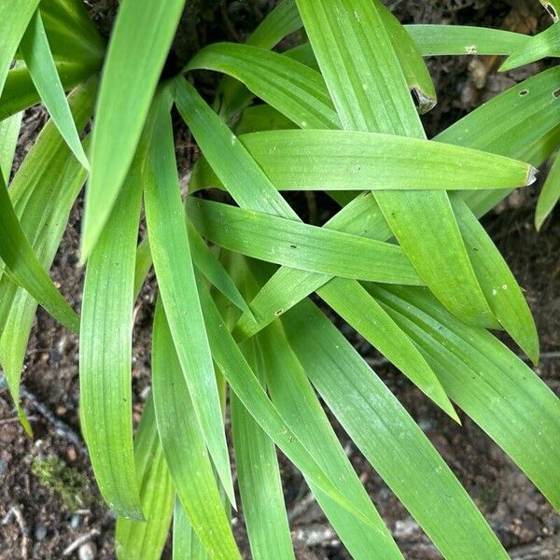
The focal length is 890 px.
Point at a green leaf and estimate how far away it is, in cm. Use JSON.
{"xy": [180, 285], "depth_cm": 57.4}
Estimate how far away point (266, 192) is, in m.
0.597
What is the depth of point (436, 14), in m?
0.758
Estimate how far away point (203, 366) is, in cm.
56.5
